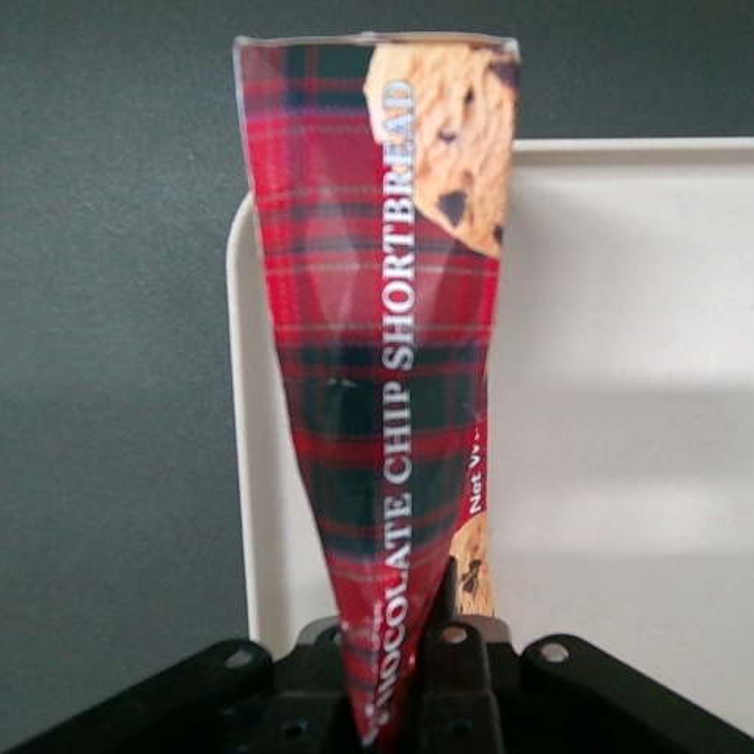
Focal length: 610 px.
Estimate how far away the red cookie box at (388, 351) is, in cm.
8.6
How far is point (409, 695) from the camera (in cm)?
9.6
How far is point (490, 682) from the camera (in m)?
0.10
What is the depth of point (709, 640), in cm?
20.2
